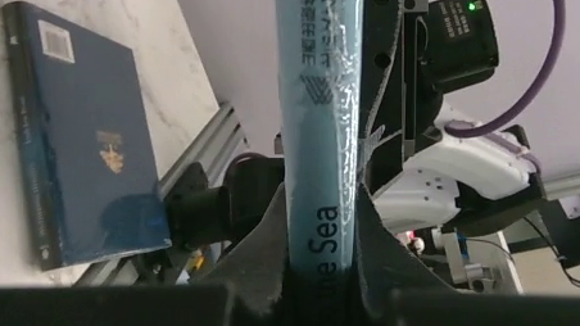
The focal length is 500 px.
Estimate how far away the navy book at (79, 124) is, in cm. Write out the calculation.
Physical span ≈ 21.5 cm
Edges: (59, 17), (105, 258)
Span in the image = √((105 - 59)² + (258 - 17)²) = 245 px
Distance from the camera = focal length × physical span / span in the image = 500 × 21.5 / 245 = 43.9 cm
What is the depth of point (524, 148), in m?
0.543
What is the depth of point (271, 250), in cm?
9.4
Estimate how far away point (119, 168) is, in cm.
46.1
